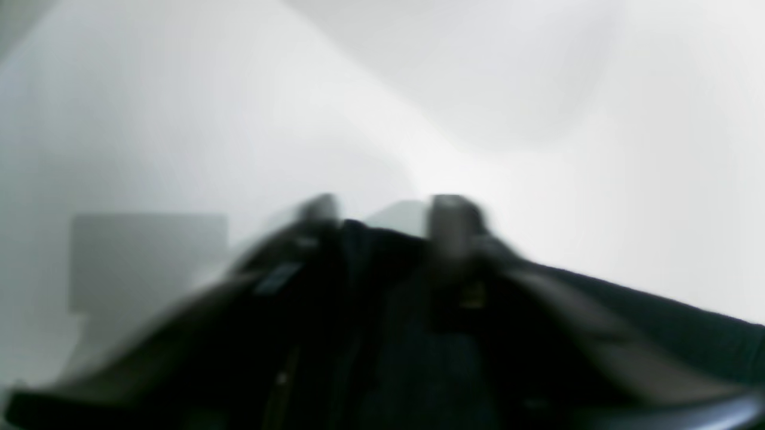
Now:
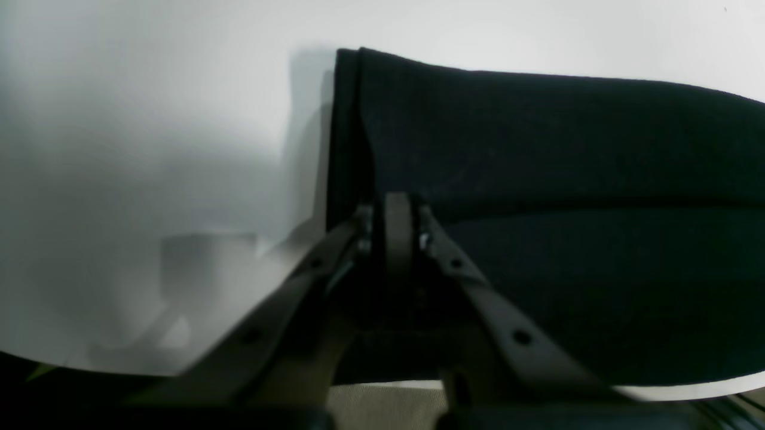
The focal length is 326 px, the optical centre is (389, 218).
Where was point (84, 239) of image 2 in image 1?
out of view
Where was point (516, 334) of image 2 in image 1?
on the gripper
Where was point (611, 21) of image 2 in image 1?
out of view
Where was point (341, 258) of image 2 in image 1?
on the gripper
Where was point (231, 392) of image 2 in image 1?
on the gripper
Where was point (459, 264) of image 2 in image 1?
on the gripper
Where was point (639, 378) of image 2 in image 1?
out of view
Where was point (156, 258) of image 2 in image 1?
out of view
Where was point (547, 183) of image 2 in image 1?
out of view
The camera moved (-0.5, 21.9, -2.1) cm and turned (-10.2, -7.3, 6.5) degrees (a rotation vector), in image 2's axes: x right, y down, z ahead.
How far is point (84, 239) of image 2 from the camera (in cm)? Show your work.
Match in image 1: out of view, so can't triangulate
Depth: about 17.5 cm
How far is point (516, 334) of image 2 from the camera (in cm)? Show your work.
Match in image 1: it moves with the camera, so can't triangulate
Depth: about 6.4 cm
